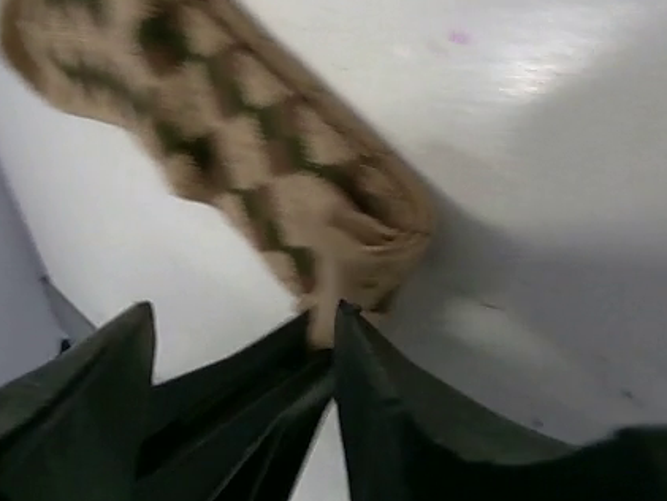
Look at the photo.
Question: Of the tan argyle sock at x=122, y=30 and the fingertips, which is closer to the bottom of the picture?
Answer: the fingertips

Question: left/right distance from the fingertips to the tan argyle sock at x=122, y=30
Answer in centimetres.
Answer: 4.5 centimetres left

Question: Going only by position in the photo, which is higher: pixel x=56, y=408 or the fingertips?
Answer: the fingertips

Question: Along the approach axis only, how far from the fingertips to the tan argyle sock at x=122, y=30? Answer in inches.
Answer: 4.5 inches

